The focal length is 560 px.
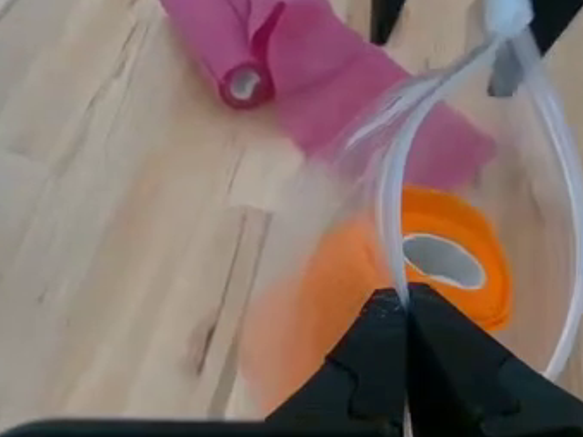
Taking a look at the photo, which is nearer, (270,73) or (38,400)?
(38,400)

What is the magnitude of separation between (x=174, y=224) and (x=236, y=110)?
0.283ft

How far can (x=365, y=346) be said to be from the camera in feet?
0.252

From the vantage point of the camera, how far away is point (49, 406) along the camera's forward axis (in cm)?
26.1

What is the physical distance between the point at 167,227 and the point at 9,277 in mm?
79

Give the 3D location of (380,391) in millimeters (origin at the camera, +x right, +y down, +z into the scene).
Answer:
(10, 20, 64)

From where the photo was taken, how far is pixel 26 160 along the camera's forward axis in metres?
0.329

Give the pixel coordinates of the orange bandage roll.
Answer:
[442,255]

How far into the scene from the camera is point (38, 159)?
1.079 ft

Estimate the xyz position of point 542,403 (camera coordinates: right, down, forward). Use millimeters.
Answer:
(28, 21, 59)

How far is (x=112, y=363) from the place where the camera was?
0.271 metres

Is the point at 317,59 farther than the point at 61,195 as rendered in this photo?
Yes

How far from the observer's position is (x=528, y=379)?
65mm

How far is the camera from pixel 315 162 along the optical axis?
33.2cm

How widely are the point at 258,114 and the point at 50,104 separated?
0.124 metres

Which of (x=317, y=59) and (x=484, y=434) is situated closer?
(x=484, y=434)

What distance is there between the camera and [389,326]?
0.274ft

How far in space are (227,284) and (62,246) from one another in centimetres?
8.8
